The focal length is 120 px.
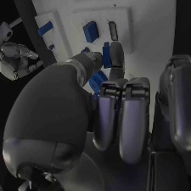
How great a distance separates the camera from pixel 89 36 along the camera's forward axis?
151 mm

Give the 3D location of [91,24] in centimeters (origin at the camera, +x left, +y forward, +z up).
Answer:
(0.4, 14.7, 7.9)

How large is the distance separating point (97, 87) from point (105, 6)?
0.429 feet

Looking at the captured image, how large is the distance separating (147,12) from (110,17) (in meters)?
0.046

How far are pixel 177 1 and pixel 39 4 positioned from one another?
12.48 inches

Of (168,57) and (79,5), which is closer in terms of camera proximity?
(168,57)

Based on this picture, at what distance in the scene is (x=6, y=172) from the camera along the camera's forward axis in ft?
3.346

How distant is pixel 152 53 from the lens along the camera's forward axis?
0.126 metres

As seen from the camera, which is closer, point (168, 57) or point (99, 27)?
point (168, 57)

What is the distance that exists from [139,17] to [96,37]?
0.231ft

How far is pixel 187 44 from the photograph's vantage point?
94 mm

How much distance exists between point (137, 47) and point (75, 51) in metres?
0.157

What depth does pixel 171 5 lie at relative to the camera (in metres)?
0.078

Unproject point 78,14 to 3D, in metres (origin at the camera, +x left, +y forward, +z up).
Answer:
(0.027, 0.163, 0.102)

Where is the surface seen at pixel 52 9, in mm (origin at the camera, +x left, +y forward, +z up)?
(101, 222, 156)

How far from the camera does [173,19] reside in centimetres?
8.5

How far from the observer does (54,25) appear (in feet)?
0.757

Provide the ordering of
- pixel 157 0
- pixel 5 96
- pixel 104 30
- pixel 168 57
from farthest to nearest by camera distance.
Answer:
pixel 5 96
pixel 104 30
pixel 168 57
pixel 157 0

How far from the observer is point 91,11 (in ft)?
0.460

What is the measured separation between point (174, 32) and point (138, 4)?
0.145ft

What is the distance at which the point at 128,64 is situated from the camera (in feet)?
0.539

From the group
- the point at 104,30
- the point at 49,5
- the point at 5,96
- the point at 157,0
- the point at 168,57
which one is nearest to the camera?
the point at 157,0

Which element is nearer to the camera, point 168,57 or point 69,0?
point 168,57
